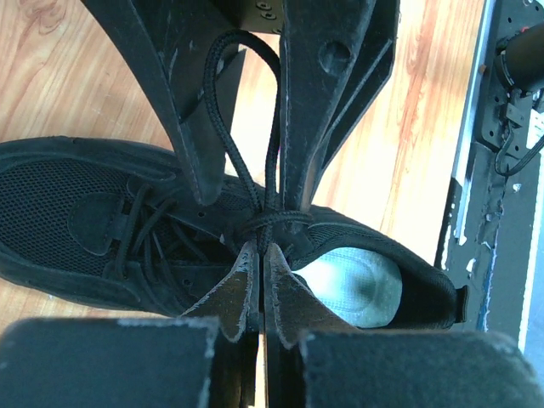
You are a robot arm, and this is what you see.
A crop window is centered on the black shoe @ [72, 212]. To re-center it on the insole, which way should it slide, right or left?
[A] right
[B] left
A
If the wrist turned the camera away from the black shoe, would it be turning left or right?
[A] left
[B] right
B
Is the claim 'the black shoe is nearer the camera than the insole' false?
[A] no
[B] yes
A
If the insole and the black shoe were towed in a line straight toward the camera, would the insole be in front?
[A] no
[B] yes
A
